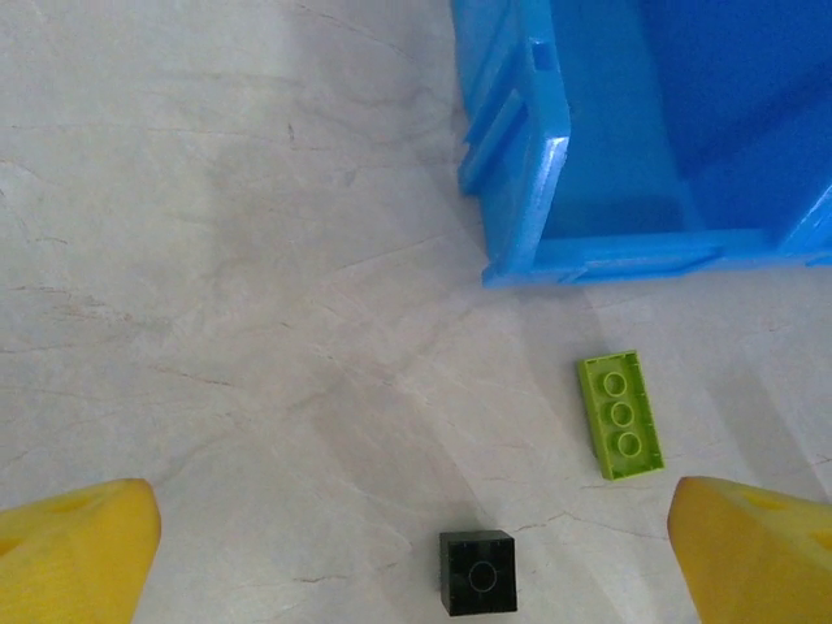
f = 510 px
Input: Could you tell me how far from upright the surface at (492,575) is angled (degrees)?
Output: 87°.
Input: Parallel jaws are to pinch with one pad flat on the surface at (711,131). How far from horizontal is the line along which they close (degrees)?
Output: 1°.
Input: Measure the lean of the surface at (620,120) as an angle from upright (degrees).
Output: 89°.
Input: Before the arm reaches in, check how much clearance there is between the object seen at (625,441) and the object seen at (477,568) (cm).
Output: 6.2 centimeters.
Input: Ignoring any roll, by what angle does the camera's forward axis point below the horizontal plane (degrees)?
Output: 75°.
